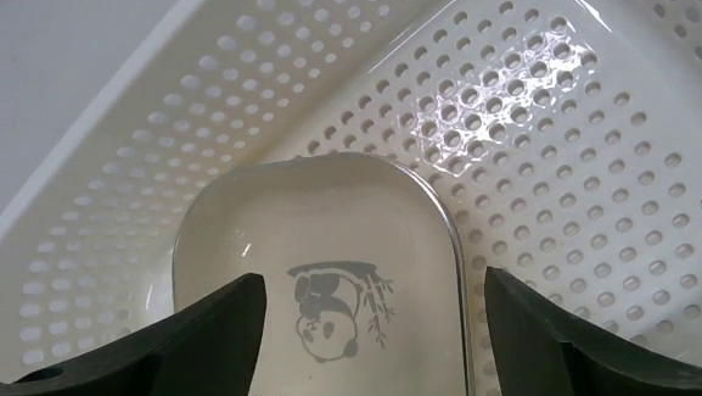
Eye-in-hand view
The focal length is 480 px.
Was the camera aimed too far left to have the plastic bin at (584, 167) centred?
yes
Someone facing the camera is told to glance toward the plastic bin at (584, 167). With 12 o'clock straight ahead, should they glance nearer 3 o'clock or 9 o'clock?
9 o'clock
